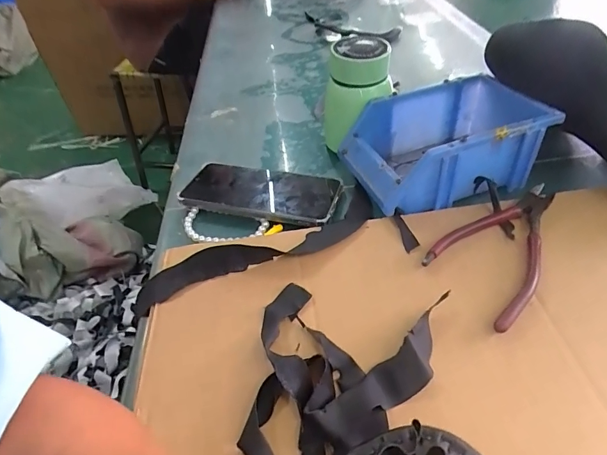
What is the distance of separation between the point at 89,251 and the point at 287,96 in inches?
34.35

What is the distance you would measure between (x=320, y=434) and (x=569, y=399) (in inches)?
6.23

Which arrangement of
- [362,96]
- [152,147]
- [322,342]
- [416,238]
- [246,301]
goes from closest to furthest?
[322,342] < [246,301] < [416,238] < [362,96] < [152,147]

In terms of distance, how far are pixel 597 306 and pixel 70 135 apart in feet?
8.654

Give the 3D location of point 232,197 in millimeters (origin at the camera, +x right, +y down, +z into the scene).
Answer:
(-74, -32, 411)

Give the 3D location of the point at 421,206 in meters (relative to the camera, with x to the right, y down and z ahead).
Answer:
(0.113, -0.020, 0.376)

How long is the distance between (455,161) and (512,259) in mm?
96

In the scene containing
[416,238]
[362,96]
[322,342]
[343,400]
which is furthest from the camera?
[362,96]

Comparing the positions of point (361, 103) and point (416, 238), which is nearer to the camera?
point (416, 238)

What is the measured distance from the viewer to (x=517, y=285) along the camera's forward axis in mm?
300

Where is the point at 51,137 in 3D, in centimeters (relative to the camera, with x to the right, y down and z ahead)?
(-153.0, -54.5, 238.3)

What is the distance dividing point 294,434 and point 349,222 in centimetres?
19.7

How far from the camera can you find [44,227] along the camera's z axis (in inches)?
45.15

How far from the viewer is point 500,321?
0.278 m

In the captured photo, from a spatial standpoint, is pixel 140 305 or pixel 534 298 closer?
pixel 534 298

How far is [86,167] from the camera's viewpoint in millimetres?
1809

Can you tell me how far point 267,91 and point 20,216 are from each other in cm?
94.1

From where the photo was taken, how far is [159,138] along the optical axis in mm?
2115

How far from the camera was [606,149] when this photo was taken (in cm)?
38.0

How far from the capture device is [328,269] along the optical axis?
332mm

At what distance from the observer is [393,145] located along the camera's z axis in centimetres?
45.6

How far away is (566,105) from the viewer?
0.392m

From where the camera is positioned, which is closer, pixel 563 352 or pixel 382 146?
pixel 563 352
